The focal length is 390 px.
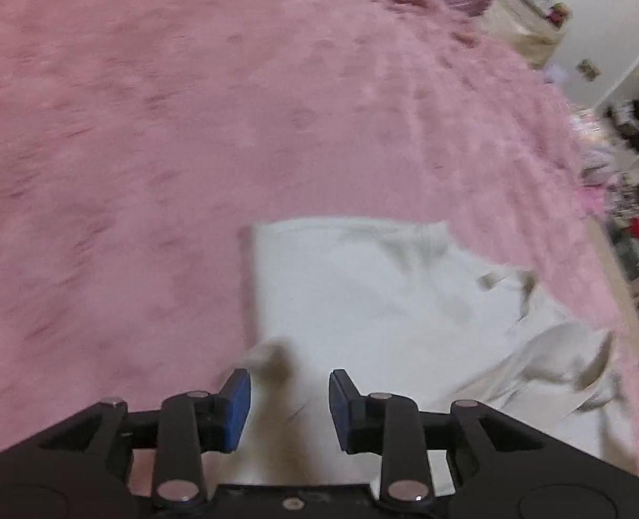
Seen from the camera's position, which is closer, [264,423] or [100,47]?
[264,423]

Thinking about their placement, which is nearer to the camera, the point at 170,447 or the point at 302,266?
the point at 170,447

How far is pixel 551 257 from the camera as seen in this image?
49.7 centimetres

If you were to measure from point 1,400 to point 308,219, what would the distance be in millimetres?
239

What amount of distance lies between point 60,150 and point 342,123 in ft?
0.944

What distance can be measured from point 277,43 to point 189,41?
0.133m

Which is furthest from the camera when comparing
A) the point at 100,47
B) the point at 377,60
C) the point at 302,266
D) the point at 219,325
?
the point at 377,60

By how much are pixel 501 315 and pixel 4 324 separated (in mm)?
391

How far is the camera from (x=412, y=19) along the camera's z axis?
40.87 inches

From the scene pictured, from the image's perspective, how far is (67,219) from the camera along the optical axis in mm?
207

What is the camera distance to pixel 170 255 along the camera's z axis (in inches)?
9.09

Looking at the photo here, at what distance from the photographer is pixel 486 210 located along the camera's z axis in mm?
465

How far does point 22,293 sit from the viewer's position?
170 mm

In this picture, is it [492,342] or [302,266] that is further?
[492,342]

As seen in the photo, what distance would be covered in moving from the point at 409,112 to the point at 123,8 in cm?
41.2

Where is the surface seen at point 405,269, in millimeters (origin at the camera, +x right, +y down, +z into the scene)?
(70, 7, 320)

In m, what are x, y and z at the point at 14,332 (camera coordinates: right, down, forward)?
(-0.157, 0.035, 0.159)

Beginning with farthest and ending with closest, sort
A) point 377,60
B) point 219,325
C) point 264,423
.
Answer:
point 377,60
point 219,325
point 264,423

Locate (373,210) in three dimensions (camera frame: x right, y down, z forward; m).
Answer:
(0.048, -0.043, 0.349)

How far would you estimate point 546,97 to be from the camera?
921mm

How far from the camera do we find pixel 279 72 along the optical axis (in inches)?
16.94

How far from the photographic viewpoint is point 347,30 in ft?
2.199

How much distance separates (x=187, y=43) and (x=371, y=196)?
27.2 cm
